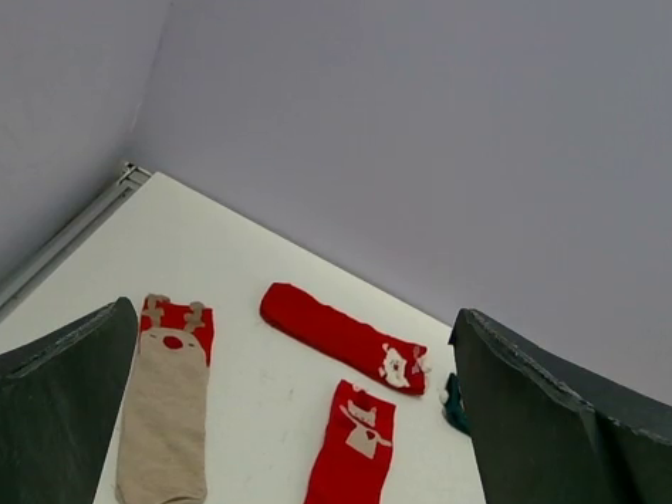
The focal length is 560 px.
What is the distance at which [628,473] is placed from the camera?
0.07m

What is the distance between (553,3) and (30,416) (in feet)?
2.18

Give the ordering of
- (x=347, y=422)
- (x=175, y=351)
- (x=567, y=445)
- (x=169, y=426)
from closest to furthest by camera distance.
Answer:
1. (x=567, y=445)
2. (x=169, y=426)
3. (x=175, y=351)
4. (x=347, y=422)

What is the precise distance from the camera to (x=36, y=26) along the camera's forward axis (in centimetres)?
42.7

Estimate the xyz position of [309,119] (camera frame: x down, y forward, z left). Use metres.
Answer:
(-0.176, 0.739, 0.036)

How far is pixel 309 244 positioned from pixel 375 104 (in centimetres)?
24.3

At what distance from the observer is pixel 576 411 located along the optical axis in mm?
83

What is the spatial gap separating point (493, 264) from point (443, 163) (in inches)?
6.89

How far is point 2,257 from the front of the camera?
0.57m

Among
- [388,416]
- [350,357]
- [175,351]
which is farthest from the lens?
[350,357]

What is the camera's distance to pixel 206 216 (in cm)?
79.5

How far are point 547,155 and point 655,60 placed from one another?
15.2cm

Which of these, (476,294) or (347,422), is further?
(476,294)

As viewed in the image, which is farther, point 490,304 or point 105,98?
point 490,304

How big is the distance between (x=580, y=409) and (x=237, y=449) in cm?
51.8

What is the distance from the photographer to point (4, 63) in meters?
0.41

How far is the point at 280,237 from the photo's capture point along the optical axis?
840 millimetres

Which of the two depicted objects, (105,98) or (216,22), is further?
(216,22)

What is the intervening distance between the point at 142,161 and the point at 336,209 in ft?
0.98

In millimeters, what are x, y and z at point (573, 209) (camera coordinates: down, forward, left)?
(-56, 742, -312)

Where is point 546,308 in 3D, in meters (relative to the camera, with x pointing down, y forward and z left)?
(0.085, 0.837, -0.313)

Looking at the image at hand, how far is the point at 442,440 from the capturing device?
69.4 centimetres

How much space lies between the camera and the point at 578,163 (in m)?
0.71
